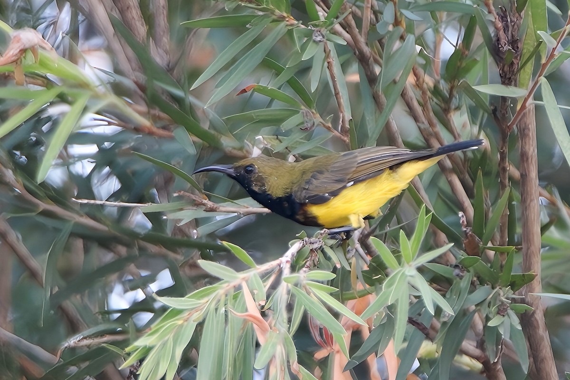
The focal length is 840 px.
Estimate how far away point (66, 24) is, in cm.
34.7
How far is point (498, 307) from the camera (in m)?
0.263
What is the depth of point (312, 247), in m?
0.265
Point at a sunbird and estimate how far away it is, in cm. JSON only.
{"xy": [335, 183], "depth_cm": 32.2}
